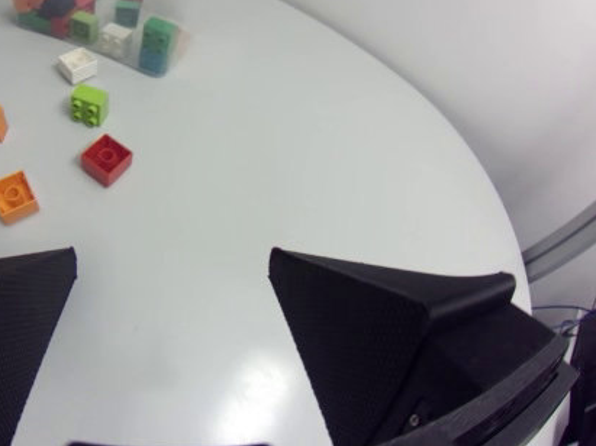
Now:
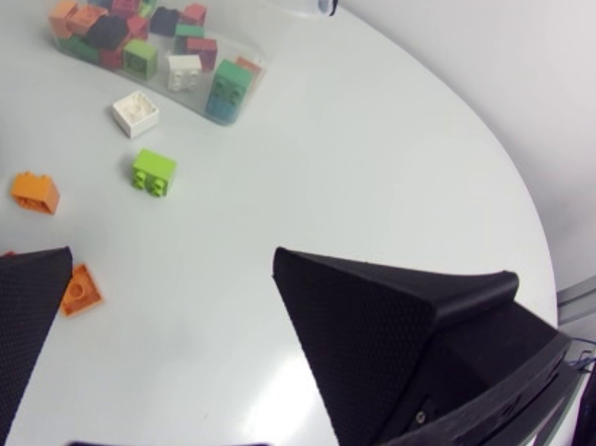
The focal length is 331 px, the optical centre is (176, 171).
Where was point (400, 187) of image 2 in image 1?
[327, 134]
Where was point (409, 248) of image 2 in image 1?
[340, 184]
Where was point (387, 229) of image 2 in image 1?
[315, 166]
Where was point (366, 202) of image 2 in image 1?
[290, 142]
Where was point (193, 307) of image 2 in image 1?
[121, 218]
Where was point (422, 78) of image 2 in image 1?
[353, 56]
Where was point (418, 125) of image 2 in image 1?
[346, 89]
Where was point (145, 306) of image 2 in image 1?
[76, 216]
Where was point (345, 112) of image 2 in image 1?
[270, 74]
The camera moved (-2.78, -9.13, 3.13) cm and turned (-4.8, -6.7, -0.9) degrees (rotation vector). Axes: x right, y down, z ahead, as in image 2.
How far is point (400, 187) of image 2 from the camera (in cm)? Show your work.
In image 1: (327, 134)
Lens distortion: too large to triangulate
Estimated depth ≈ 31.5 cm
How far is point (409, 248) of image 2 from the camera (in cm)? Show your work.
In image 1: (340, 184)
Lens distortion: too large to triangulate
Estimated depth ≈ 28.1 cm
